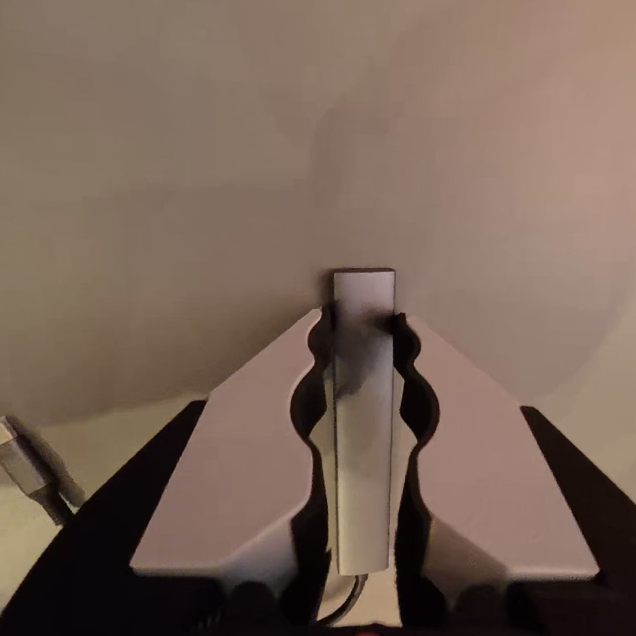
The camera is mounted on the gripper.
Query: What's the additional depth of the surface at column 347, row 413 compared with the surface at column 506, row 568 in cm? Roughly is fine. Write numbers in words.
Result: ten centimetres
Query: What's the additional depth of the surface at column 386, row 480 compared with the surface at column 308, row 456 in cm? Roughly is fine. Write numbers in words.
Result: eight centimetres
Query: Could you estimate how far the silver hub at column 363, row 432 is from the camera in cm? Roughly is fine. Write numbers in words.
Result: sixteen centimetres
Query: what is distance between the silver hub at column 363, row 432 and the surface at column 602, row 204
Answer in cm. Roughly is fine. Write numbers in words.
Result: eleven centimetres
